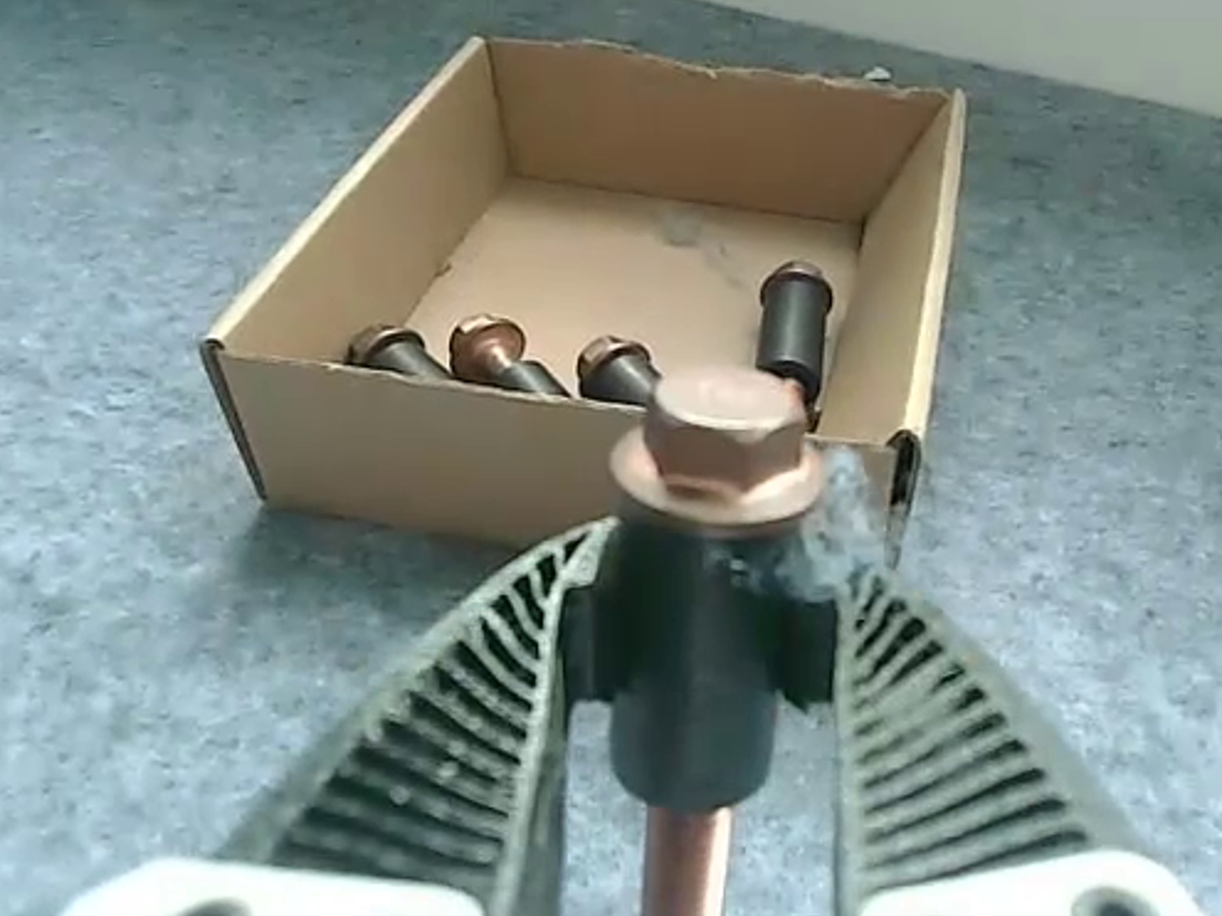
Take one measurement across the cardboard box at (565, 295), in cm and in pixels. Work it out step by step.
Physical size ≈ 15.3 cm
Edges: (275, 256), (935, 346)
Size in the image = √((935 − 275)² + (346 − 256)²) = 666 px
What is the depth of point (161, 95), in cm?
41.7
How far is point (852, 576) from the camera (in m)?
0.112
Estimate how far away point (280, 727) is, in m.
0.222
